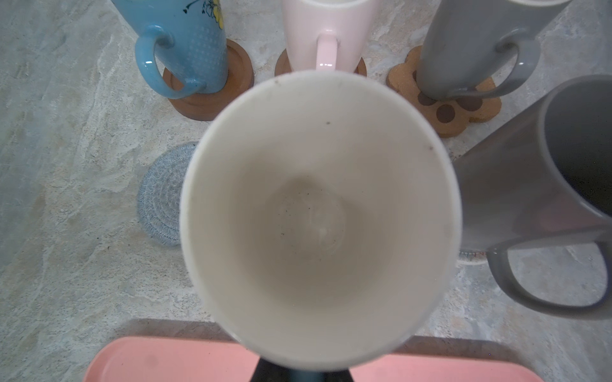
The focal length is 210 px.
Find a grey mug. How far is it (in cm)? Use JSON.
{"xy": [534, 177], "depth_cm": 10.8}
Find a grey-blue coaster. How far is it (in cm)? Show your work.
Location: (162, 180)
Edges: (155, 239), (170, 149)
Size in pixels = √((170 − 155)² + (239 − 149)²) = 91 px
Physical size ≈ 9.3 cm
Distance = focal length × physical size ÷ size in pixels = 210 × 9.3 ÷ 91 = 21.5 cm
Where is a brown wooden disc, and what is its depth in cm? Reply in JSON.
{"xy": [198, 106], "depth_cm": 25.1}
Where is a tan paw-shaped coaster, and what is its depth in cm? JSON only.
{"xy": [449, 116], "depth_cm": 24.2}
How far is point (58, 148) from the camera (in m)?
0.26
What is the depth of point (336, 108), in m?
0.08
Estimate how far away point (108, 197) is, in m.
0.24
